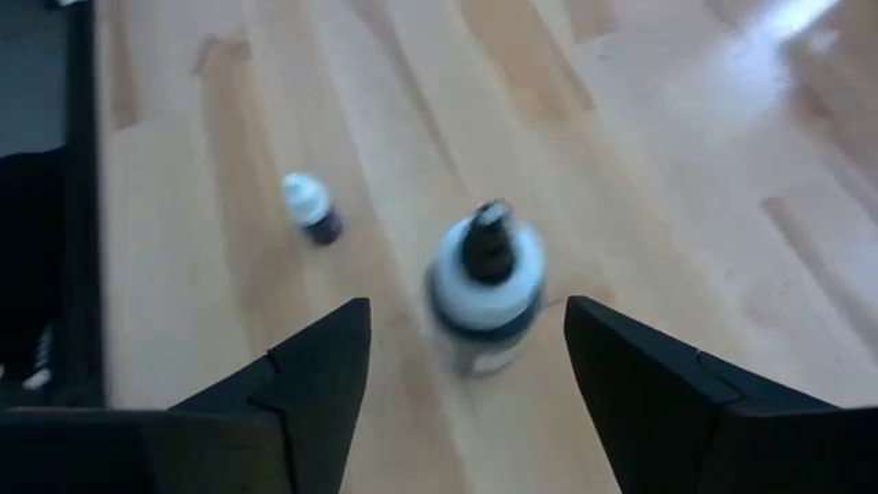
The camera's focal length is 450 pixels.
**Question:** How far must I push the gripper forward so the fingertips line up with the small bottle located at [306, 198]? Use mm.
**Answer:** 87 millimeters

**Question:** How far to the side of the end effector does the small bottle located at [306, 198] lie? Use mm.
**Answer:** 66 millimeters left

